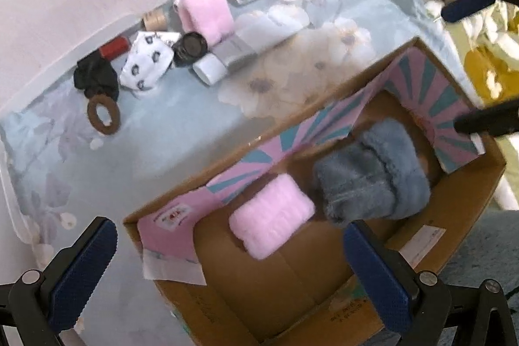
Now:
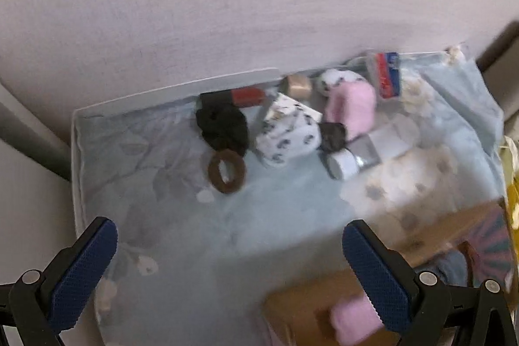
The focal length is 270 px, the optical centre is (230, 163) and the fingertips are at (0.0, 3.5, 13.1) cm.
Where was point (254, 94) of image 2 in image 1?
[119, 43]
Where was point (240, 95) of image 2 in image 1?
[107, 49]
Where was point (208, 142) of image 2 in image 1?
[87, 97]
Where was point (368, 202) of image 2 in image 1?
[255, 97]
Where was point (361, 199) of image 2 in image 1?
[246, 96]
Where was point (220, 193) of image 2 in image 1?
[106, 136]
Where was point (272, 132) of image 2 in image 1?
[126, 64]
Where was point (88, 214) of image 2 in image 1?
[18, 193]
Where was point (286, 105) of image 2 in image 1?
[139, 38]
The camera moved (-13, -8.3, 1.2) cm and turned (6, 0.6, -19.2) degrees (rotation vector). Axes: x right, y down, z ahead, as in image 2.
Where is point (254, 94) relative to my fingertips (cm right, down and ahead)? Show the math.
Match in image 1: (119, 43)
Lens distortion: too large to triangulate
Estimated depth ≈ 33.7 cm
Right of the camera ≈ 3.1 cm
Down from the camera ≈ -8.8 cm
From the fingertips = (right, down, depth) - fingertips = (3.1, -8.8, 33.7) - (0.0, 3.5, 13.1) = (3.1, -12.3, 20.6) cm
Between the fingers? no
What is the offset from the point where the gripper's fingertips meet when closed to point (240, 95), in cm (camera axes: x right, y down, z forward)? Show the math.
Match in image 1: (107, 49)
Lens distortion: too large to triangulate
Estimated depth ≈ 33.5 cm
Right of the camera ≈ 1.3 cm
Down from the camera ≈ -8.6 cm
From the fingertips = (right, down, depth) - fingertips = (1.3, -8.6, 33.5) - (0.0, 3.5, 13.1) = (1.3, -12.1, 20.4) cm
Between the fingers? no
